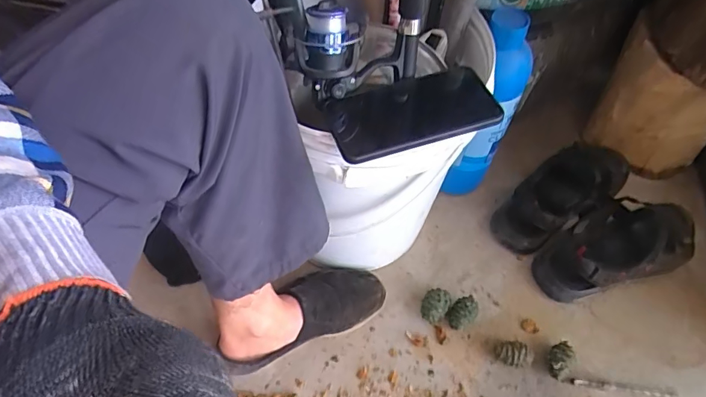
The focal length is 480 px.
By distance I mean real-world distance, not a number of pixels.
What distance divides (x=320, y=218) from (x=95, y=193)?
24.0 cm

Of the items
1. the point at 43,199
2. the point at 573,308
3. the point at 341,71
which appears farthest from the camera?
the point at 573,308

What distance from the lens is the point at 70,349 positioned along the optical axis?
0.503 feet

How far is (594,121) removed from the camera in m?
0.850

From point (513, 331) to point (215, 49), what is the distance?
591 mm

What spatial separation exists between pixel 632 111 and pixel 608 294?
297mm

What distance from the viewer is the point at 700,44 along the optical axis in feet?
2.296

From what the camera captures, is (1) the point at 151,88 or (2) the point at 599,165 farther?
(2) the point at 599,165

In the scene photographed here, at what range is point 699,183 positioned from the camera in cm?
84.5

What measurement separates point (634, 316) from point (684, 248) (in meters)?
0.125

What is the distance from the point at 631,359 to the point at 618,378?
37 mm

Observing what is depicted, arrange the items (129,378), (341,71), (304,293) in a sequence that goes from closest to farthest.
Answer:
(129,378) < (341,71) < (304,293)

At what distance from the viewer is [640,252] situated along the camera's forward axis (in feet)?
2.334

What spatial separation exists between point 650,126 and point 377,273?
1.668ft

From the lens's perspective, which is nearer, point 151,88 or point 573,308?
point 151,88

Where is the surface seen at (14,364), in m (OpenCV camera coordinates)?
(-0.120, 0.059, 0.159)

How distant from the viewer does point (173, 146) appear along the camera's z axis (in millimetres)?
338

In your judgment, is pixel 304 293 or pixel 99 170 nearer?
pixel 99 170

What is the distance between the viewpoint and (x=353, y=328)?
27.09 inches

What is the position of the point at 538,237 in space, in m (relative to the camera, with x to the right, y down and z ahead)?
(0.288, 0.062, 0.763)

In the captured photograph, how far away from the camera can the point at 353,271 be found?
2.358 feet

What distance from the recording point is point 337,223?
575 mm

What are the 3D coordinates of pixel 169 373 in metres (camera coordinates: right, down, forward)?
(-0.059, 0.056, 0.146)
